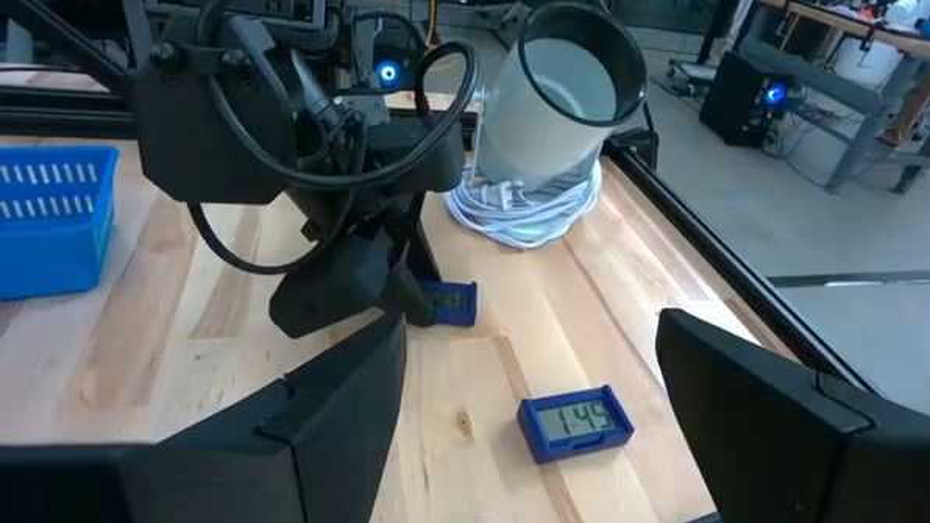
(1) How far left or right of the fingertips is the blue block at (450, 302)?
Solution: 45 millimeters left
(2) Give me the depth of the blue block at (450, 302).
Solution: 369 millimeters
